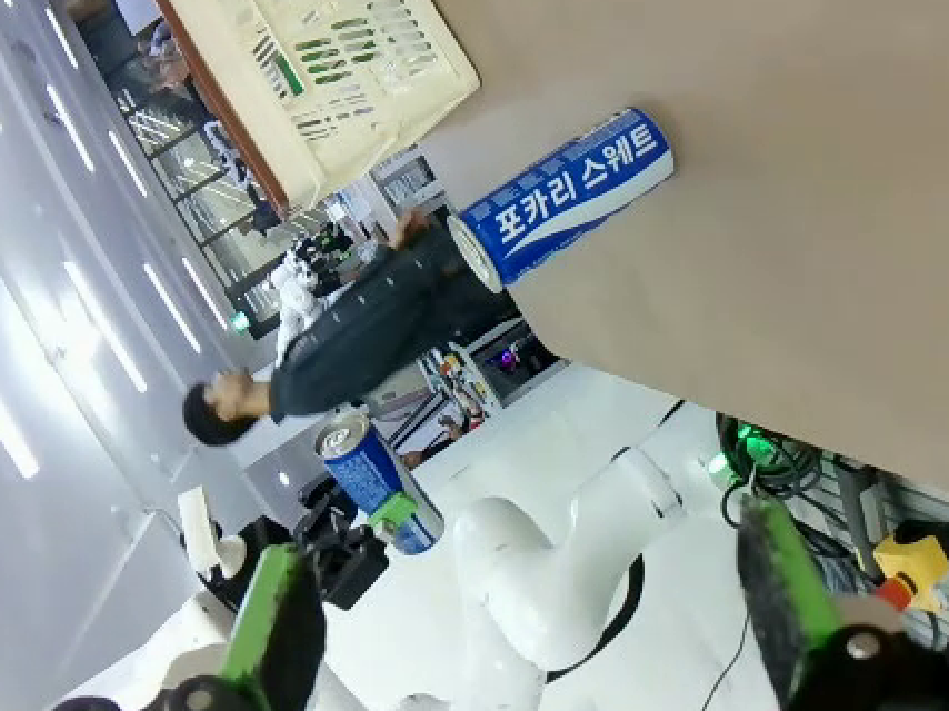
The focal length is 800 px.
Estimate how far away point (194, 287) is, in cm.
636.5
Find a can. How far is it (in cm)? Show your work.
Position in the image: (605, 169)
Opposite edges: (468, 258), (658, 131)
Span in pixels = √((658 − 468)² + (258 − 131)²) = 229 px
Physical span ≈ 13.6 cm
Distance from the camera = focal length × physical span / span in pixels = 800 × 13.6 / 229 = 47.5 cm
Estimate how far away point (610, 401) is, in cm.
205.3
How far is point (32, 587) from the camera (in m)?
2.533
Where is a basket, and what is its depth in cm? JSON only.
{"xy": [338, 65], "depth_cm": 64.1}
